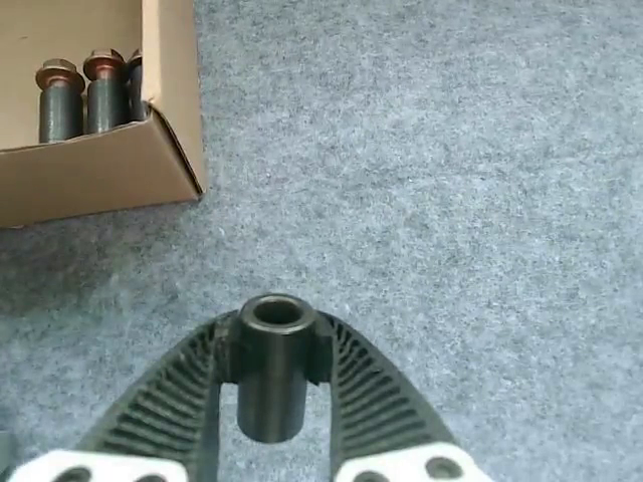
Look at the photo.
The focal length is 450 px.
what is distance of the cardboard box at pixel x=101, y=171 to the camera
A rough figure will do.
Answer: 7 inches
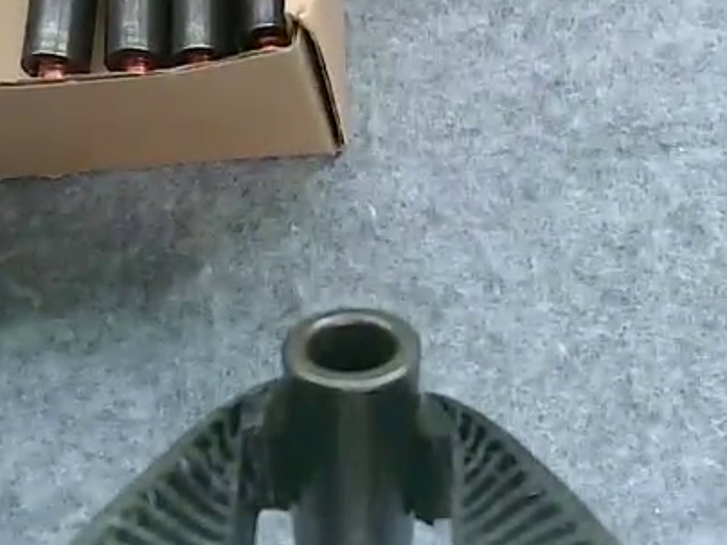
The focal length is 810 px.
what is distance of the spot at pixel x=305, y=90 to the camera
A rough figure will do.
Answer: 7 inches
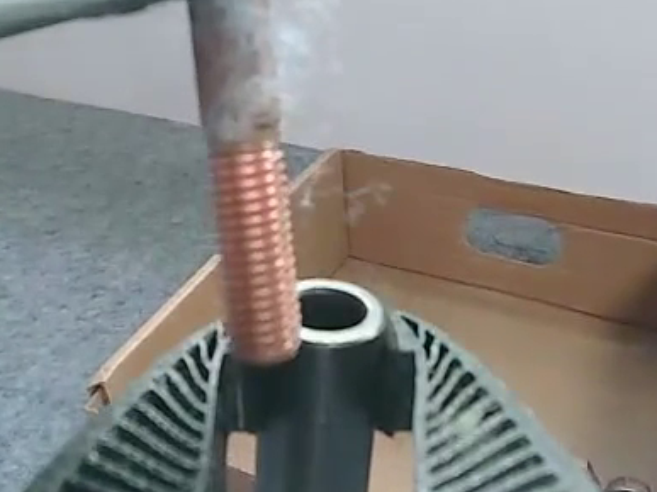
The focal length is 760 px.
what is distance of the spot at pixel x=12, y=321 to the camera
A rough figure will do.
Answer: 16 inches
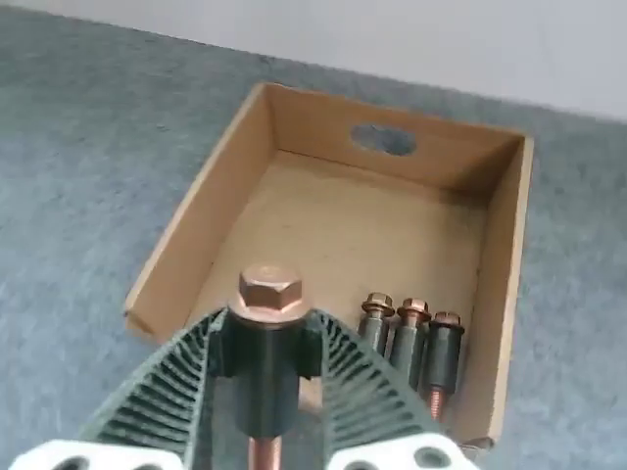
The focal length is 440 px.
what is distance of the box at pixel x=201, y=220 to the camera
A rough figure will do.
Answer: 11 inches
